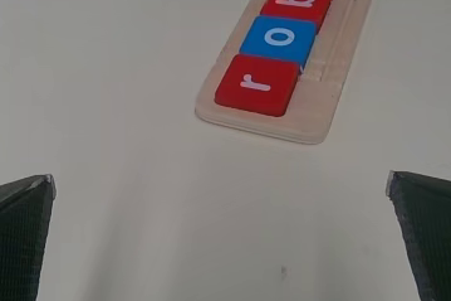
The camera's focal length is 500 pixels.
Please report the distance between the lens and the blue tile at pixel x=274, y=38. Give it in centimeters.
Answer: 22.7
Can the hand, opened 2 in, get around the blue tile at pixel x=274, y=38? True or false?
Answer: true
